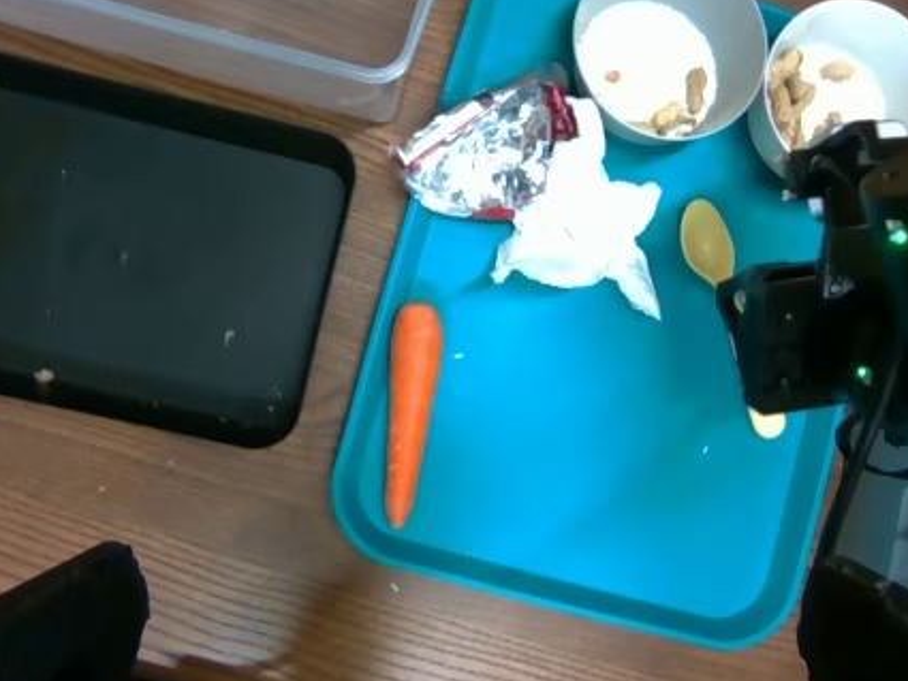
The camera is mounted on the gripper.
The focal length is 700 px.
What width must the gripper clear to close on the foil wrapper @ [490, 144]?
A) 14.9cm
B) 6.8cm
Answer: B
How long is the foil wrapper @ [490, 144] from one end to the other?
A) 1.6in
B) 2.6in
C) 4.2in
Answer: C
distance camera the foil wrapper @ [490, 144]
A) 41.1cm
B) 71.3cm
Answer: A
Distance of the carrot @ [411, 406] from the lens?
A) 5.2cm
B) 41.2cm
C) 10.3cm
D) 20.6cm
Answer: B
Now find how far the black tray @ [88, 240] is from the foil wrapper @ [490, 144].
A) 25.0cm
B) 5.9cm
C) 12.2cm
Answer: A
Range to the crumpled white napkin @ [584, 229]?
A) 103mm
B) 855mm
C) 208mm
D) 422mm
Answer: D
